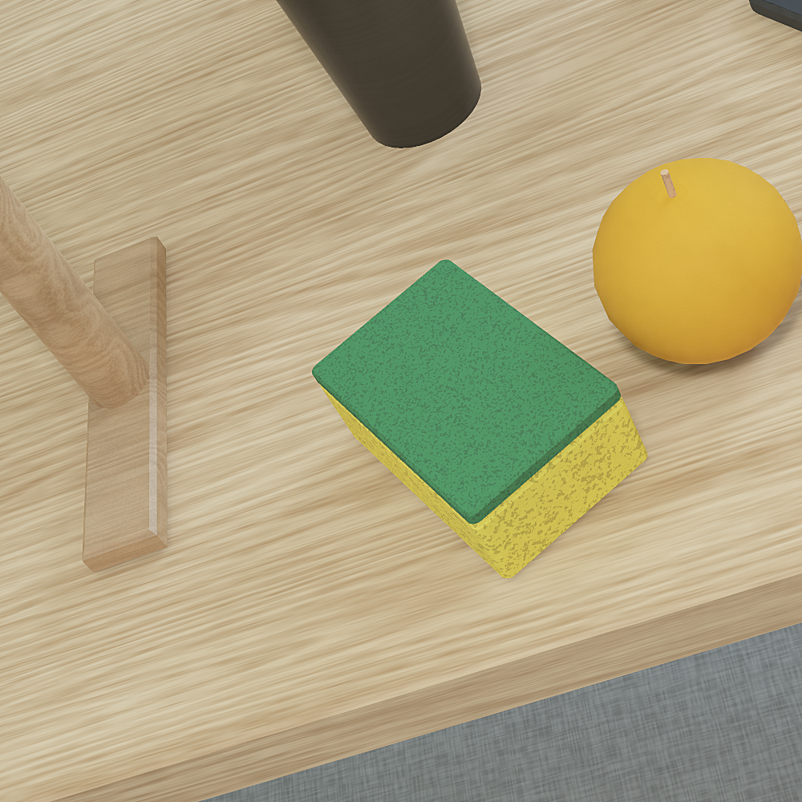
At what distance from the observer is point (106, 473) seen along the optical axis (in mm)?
589

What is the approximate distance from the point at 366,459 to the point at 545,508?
0.088 m

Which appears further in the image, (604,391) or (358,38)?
(358,38)

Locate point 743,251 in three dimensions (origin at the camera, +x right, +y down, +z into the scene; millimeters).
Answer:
(104, -46, 483)

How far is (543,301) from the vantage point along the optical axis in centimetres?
57.5

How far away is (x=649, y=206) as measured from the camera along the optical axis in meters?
0.496

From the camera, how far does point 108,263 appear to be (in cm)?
66.8

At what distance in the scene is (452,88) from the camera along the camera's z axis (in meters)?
0.641

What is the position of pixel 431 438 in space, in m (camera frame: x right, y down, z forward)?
(0.010, 0.012, 0.502)

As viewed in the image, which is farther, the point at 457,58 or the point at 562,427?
the point at 457,58

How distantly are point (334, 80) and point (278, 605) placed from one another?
22.7 centimetres

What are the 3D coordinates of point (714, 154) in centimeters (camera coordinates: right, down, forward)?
(11.6, -9.1, 58.8)

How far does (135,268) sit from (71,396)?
60mm

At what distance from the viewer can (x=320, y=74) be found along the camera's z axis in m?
0.715

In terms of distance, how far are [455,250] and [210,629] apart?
0.573 feet

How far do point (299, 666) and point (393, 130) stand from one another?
0.241 metres

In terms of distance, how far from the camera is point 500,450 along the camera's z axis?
48.8cm

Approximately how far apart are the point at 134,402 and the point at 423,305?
13.3cm

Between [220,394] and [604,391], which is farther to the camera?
[220,394]

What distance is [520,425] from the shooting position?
0.491m

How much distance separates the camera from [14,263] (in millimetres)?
552
